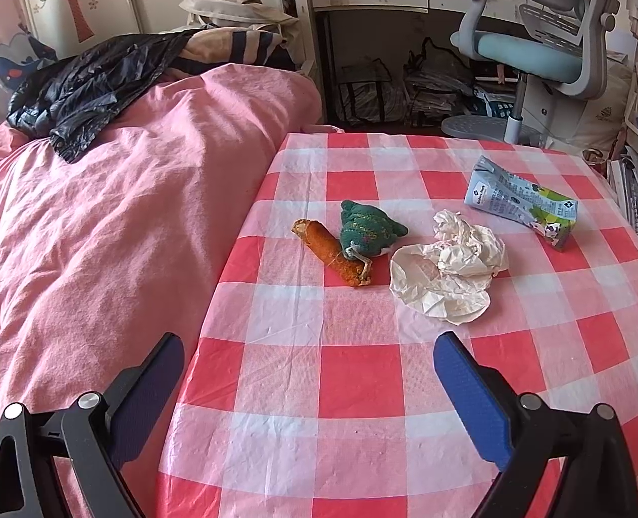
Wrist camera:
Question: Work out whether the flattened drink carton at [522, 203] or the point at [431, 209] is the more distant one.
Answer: the point at [431, 209]

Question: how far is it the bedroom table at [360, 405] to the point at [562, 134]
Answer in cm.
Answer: My estimate is 113.3 cm.

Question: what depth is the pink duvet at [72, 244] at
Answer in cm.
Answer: That's 24.5 cm.

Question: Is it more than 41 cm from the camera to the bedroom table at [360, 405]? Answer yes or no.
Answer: no

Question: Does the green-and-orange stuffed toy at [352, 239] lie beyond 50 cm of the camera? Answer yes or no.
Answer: no

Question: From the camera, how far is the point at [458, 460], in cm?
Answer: 15.5 cm, roughly.

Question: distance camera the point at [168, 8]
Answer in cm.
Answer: 78.0 cm or so.

